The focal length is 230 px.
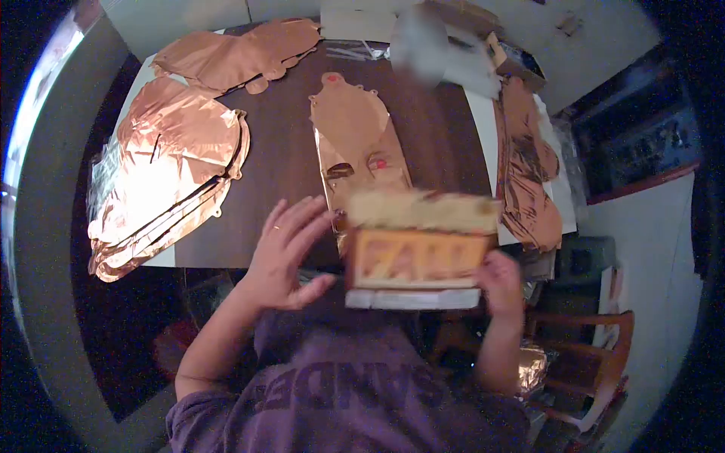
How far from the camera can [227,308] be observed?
246 millimetres

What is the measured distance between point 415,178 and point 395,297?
0.186 m

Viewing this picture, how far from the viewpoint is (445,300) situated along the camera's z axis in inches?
11.44

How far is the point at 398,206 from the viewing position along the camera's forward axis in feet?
0.889

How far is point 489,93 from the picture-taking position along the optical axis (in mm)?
409

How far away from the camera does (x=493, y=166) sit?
389 mm

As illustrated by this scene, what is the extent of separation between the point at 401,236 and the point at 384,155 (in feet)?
0.452

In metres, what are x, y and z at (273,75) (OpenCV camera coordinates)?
(-0.154, -0.267, 0.348)

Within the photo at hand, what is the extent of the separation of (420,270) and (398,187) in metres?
0.125

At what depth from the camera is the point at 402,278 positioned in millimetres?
289

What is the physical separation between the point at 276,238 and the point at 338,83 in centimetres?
29.1

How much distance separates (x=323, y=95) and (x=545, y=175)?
0.527m

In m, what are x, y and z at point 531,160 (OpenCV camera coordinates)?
(0.400, -0.135, 0.409)

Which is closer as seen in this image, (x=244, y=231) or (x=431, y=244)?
(x=431, y=244)

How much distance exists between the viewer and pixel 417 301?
290 mm

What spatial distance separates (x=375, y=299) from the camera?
0.951 ft

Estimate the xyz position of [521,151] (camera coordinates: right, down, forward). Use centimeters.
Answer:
(36.6, -15.2, 40.5)

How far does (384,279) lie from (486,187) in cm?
26.4

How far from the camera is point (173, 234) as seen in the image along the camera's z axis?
28.7 cm
